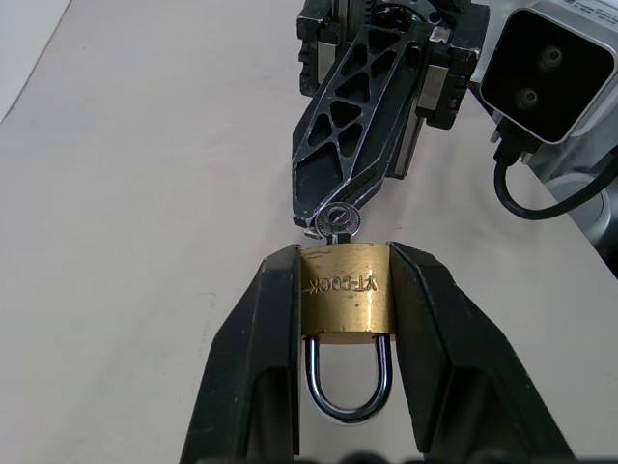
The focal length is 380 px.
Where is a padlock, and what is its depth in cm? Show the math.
Location: (346, 300)
Edge pixels: (348, 244), (348, 422)
Size in pixels = 422 - 244 = 178 px
Real size: about 4.3 cm
Distance = focal length * real size / size in pixels = 380 * 4.3 / 178 = 9.2 cm
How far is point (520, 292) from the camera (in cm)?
19.9
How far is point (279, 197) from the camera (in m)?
0.24
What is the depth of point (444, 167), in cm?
25.4
